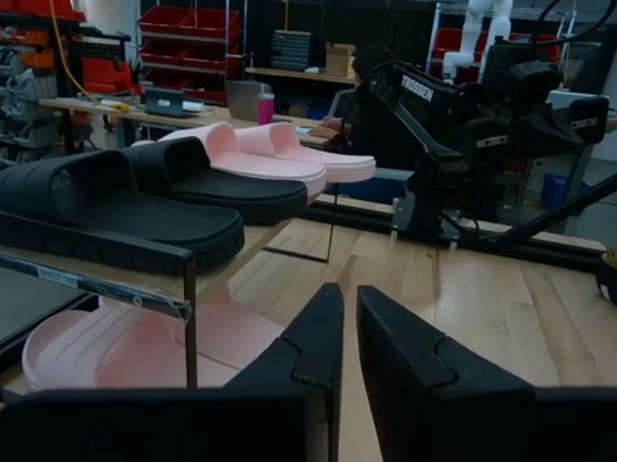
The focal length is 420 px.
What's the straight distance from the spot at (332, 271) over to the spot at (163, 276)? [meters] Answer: 0.395 m
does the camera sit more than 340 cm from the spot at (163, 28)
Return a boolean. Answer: true
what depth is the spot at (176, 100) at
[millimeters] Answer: 2377 mm
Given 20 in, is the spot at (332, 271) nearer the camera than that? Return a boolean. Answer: false
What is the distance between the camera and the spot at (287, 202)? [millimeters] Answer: 383 mm
